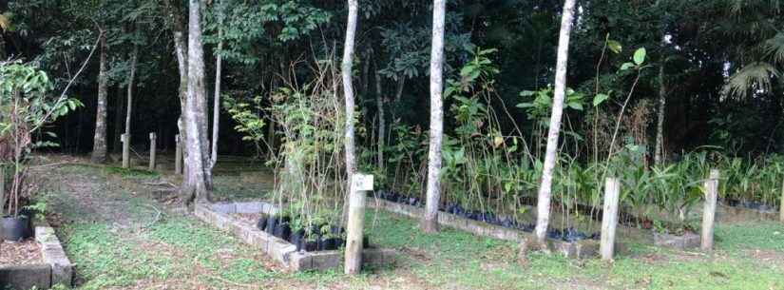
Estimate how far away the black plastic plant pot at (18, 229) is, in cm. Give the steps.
Edges: (1, 228), (31, 228)
Actual size ~ 23.0 cm
Size in pixels = 31 - 1 = 30 px
Focal length ~ 610 px
Depth = focal length * actual size / size in pixels = 610 * 23.0 / 30 = 467.7 cm
